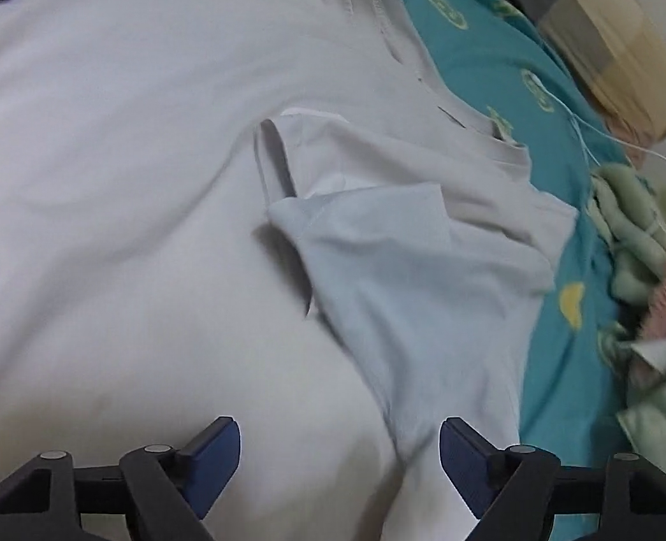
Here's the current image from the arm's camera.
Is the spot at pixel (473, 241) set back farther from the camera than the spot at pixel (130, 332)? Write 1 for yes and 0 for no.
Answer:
1
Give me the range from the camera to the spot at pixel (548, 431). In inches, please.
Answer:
about 12.9 inches
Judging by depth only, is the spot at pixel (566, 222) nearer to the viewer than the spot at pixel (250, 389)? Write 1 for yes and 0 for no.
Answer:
0
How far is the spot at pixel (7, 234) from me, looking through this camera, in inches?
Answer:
about 5.8 inches
